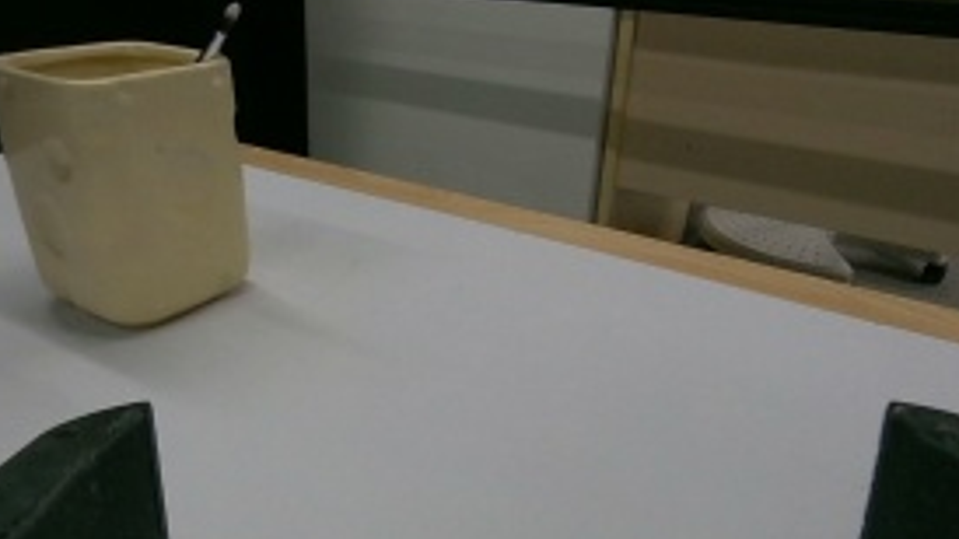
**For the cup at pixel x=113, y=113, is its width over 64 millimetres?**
Yep.

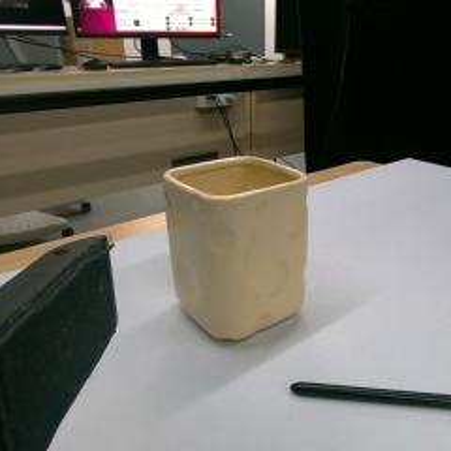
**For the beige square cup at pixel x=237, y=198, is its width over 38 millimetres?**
Yep.

